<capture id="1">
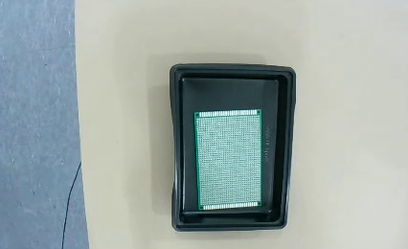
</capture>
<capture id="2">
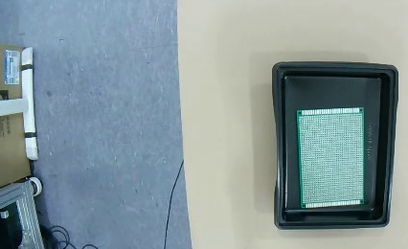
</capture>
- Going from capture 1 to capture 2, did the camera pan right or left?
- Left.
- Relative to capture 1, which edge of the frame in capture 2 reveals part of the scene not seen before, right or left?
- Left.
